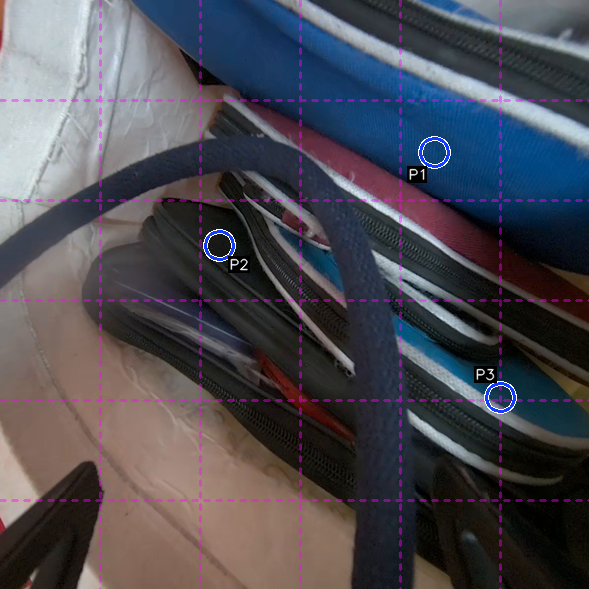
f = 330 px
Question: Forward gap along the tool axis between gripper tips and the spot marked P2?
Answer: 10.6cm from the fingertips.

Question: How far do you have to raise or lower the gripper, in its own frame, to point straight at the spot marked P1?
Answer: 7.7cm up.

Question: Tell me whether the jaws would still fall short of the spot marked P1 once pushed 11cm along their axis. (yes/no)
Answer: no

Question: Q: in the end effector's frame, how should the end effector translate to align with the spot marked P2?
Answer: Roughly 2.3cm to the left and 2.7cm up.

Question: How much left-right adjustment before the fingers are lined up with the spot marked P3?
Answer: From here, 8.7cm to the right.

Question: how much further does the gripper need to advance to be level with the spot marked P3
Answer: 2.9cm from the fingertips.

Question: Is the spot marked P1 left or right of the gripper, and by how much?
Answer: Approximately 5.7cm to the right.

